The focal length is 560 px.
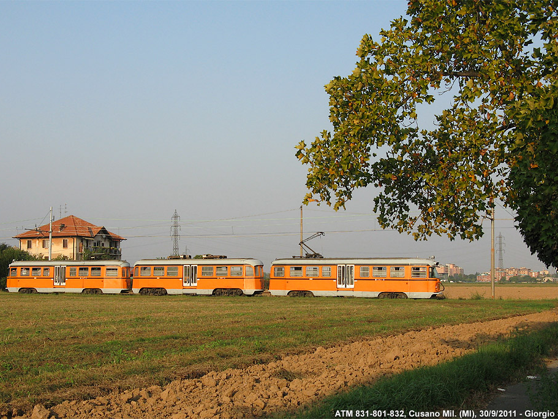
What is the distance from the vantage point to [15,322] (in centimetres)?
1958

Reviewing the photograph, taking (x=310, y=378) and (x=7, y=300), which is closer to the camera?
(x=310, y=378)

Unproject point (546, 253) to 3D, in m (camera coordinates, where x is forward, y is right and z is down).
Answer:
(8.42, 4.00, 0.65)

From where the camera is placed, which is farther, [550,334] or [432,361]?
[550,334]

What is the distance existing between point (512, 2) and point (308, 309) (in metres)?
19.2

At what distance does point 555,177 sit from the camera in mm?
7269

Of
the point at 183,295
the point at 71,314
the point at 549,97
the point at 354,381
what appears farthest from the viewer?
the point at 183,295

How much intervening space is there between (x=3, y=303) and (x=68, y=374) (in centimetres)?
2309

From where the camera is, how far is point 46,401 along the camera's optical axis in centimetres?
872

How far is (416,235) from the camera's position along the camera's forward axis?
10.9 metres

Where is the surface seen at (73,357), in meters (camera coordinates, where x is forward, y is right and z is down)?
(12.49, -4.63, 3.32)

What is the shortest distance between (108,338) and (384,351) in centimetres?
761

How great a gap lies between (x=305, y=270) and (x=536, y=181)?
32104 mm

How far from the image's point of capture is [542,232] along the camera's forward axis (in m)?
7.58

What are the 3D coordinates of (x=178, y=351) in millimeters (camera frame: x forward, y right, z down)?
(13411, -2418, 3407)

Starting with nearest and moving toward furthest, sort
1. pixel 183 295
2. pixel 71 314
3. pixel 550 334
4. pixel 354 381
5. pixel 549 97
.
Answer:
pixel 549 97
pixel 354 381
pixel 550 334
pixel 71 314
pixel 183 295

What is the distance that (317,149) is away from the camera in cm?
1026

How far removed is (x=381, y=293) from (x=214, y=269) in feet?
39.9

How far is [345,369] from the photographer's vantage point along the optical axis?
35.6 ft

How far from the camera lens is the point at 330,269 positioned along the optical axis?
1524 inches

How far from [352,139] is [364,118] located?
0.42m

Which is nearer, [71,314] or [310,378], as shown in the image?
[310,378]

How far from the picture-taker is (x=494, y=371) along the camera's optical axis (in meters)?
10.4
